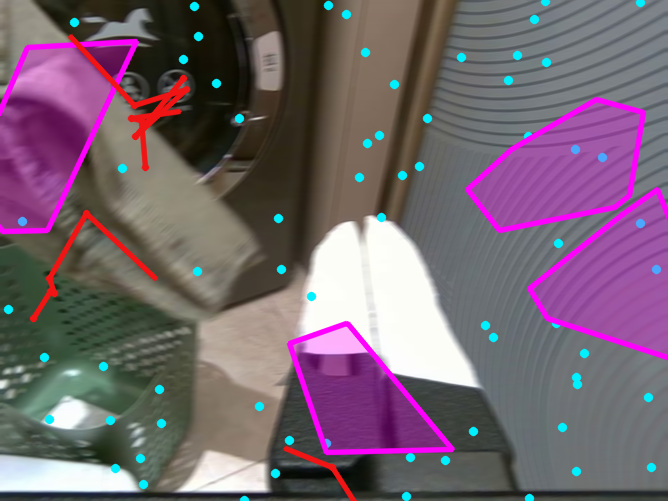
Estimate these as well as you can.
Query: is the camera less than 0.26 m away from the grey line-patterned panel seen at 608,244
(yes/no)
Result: no
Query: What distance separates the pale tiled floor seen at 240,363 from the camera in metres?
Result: 1.006 m
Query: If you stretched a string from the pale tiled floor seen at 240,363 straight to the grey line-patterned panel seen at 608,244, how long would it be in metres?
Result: 0.786 m
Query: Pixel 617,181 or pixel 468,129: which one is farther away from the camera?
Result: pixel 468,129
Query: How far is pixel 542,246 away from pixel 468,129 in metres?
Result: 0.154 m
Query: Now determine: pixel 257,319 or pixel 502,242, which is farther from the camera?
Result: pixel 257,319
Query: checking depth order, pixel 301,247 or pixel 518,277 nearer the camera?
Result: pixel 518,277
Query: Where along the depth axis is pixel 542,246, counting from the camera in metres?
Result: 0.483 m
